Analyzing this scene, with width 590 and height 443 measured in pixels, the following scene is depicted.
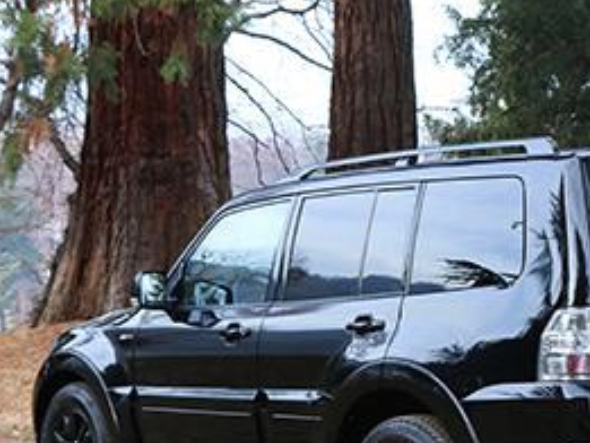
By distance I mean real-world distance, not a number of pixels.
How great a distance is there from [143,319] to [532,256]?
9.49 feet

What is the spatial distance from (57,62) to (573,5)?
14.4 meters

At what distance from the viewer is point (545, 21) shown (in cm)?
2616

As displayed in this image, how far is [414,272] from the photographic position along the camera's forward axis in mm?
6631

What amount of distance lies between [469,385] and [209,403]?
1966mm

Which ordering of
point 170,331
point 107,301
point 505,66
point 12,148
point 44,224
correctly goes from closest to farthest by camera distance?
1. point 170,331
2. point 12,148
3. point 107,301
4. point 505,66
5. point 44,224

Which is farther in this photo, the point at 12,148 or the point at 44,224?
the point at 44,224

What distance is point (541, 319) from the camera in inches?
233

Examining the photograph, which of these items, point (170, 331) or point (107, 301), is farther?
point (107, 301)

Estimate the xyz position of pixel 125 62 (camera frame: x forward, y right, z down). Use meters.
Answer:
(16.28, -1.86, -1.75)

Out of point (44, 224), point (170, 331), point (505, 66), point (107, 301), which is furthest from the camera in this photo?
point (44, 224)

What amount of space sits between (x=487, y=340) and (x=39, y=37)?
8323 millimetres

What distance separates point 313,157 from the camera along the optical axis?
26727mm

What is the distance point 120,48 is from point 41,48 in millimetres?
2308

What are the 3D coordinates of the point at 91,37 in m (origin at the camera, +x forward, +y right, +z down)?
(15.11, -2.07, -1.88)

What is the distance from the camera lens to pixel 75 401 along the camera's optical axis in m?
8.59

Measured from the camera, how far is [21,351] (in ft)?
53.4

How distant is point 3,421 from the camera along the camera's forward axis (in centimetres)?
1370

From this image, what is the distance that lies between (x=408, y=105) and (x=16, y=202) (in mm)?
24265

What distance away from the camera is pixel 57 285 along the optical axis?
17205mm

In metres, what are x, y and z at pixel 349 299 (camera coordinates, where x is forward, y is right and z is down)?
(6.92, 0.26, 0.37)

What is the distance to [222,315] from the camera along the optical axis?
7704 mm
